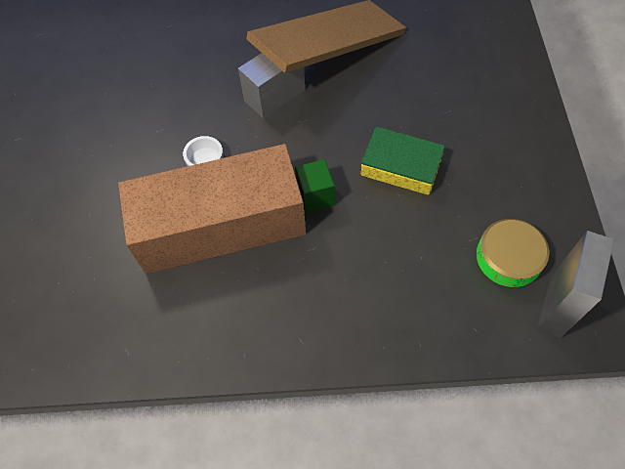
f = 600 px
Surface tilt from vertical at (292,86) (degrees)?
Around 0 deg.
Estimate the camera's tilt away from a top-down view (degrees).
Around 28 deg.
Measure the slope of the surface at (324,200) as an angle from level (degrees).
Around 90 deg.
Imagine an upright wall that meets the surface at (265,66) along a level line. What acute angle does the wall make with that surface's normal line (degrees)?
Around 0 deg.
